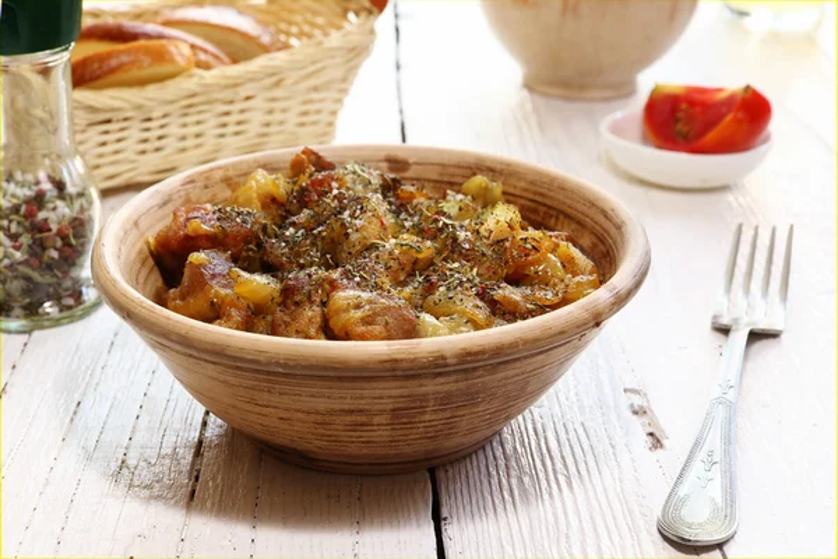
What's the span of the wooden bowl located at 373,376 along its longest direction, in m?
approximately 0.145 m

